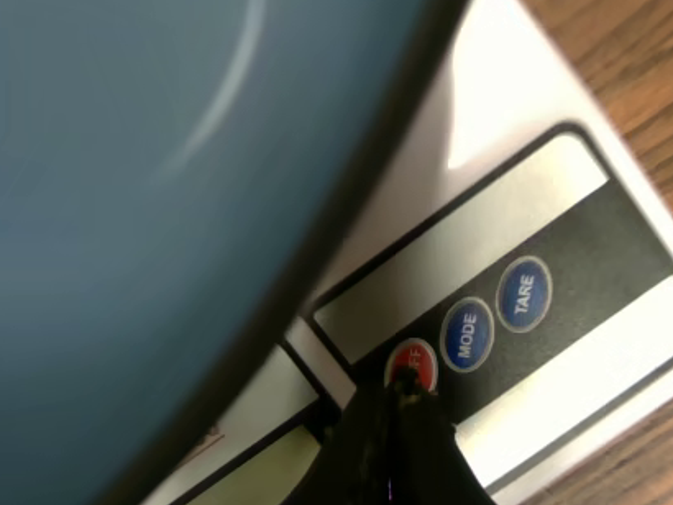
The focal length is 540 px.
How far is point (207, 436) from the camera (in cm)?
11.2
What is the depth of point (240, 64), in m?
0.111
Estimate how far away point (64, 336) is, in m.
0.111
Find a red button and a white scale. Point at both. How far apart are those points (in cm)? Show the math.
Red button: pixel (412, 354), depth ≈ 11.1 cm
White scale: pixel (517, 281), depth ≈ 10.9 cm
Offset across the image ≈ 2.6 cm
Depth offset = 11.1 - 10.9 = 0.2 cm
Distance = √(offset across the image² + depth offset²) = √(2.6² + 0.2²) = 2.6 cm
